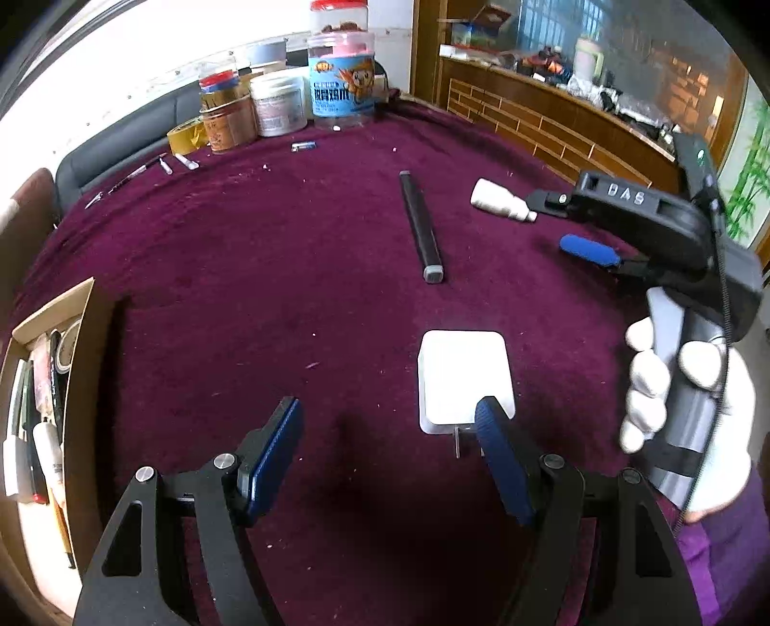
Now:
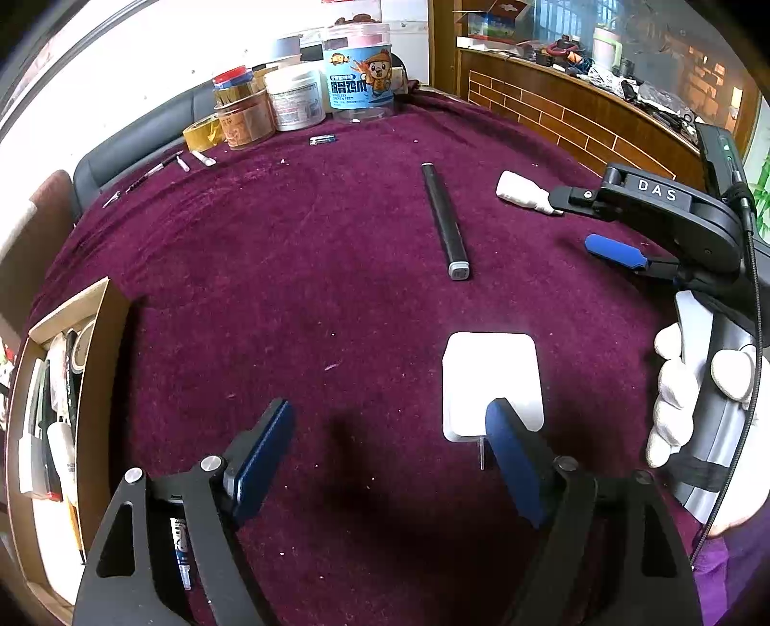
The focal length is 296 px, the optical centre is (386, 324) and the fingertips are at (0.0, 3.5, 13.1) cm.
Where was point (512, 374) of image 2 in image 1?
[485, 369]
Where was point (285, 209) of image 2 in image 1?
[268, 213]
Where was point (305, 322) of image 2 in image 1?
[288, 323]
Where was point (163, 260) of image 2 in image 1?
[148, 261]
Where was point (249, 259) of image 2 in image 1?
[233, 261]
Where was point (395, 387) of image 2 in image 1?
[374, 383]
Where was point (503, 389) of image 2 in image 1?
[478, 384]
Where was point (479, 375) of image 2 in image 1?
[455, 371]
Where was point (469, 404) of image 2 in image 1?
[446, 398]
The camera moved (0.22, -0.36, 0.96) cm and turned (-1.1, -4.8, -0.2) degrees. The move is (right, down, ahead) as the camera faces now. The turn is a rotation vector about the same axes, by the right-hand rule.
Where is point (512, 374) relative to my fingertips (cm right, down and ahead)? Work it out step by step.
Same point in image 1: (485, 369)
Lens distortion: small
Corrected for the turn = (485, 369) rotated by (1.1, 4.8, 0.2) degrees = (513, 365)
Disparity in y = 365 − 374 = -9 px, too small to triangulate
Estimated depth ≈ 12.9 cm
Right of the camera ≈ 6.0 cm
Down from the camera ≈ 2.4 cm
From the fingertips = (right, down, depth) − fingertips = (6.0, 2.4, 12.9) − (0.0, 3.5, 13.1) = (6.0, -1.1, -0.2) cm
Between the fingers? no
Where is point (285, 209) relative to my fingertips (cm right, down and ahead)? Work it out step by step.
Same point in image 1: (268, 213)
Lens distortion: too large to triangulate
Estimated depth ≈ 24.6 cm
Right of the camera ≈ -9.2 cm
Down from the camera ≈ -10.6 cm
From the fingertips = (right, down, depth) − fingertips = (-9.2, -10.6, 24.6) − (0.0, 3.5, 13.1) = (-9.2, -14.1, 11.5) cm
Between the fingers? no
